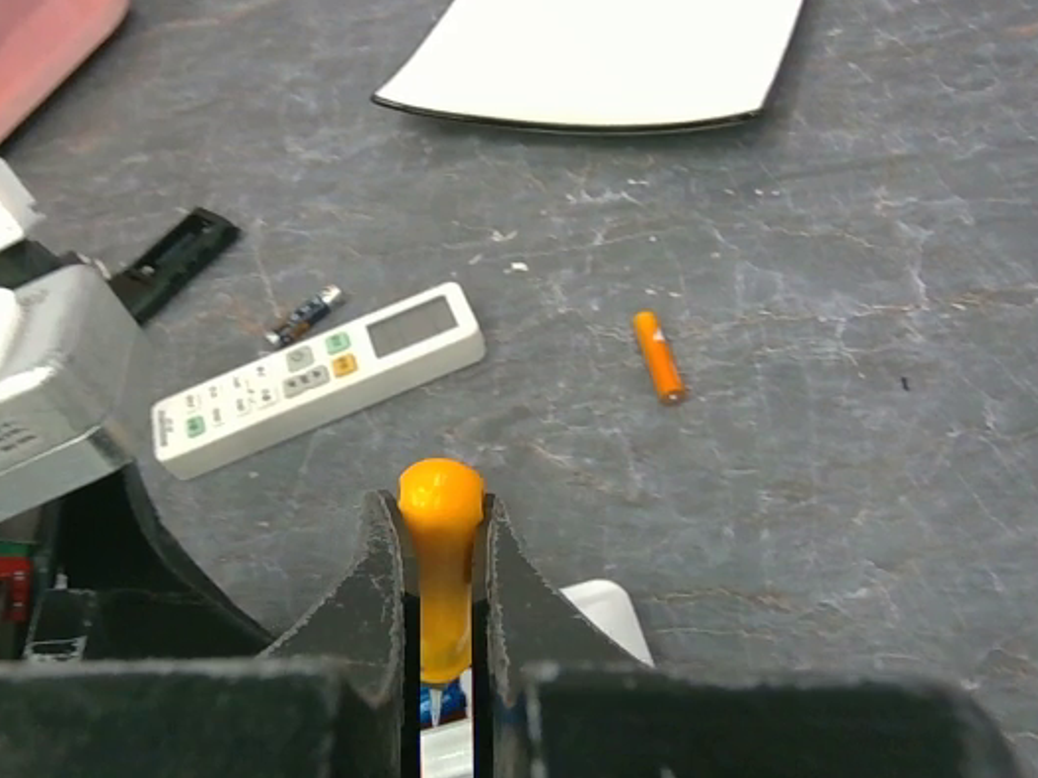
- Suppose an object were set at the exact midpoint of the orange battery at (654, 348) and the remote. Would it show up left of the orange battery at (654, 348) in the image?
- yes
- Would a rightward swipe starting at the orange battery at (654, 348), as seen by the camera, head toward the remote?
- no
